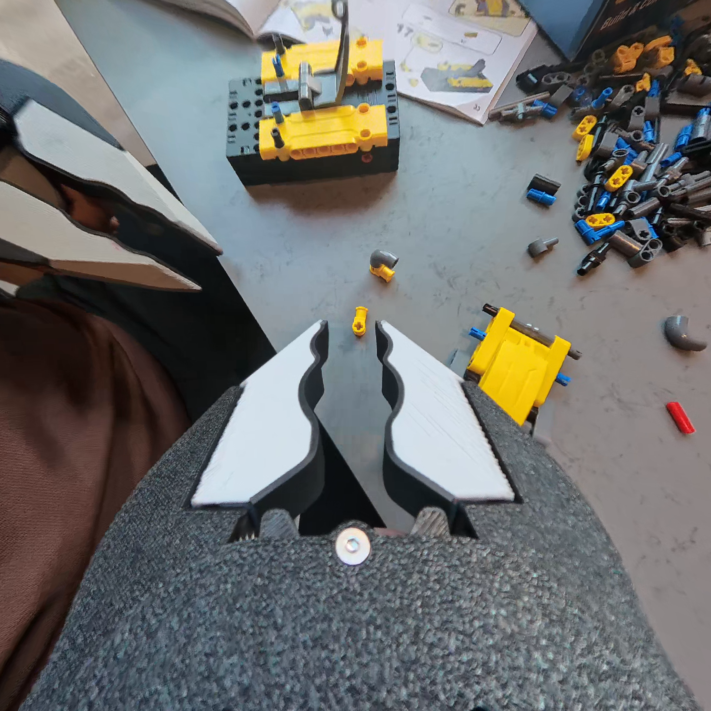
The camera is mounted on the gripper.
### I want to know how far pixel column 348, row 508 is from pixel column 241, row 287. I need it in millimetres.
167 millimetres.

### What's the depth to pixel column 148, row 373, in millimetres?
255 millimetres.

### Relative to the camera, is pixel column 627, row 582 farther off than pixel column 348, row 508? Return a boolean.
False

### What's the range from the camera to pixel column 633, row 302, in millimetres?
168 millimetres.

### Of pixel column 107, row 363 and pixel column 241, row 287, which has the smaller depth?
Pixel column 241, row 287.

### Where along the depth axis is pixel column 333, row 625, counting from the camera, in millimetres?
43 millimetres.

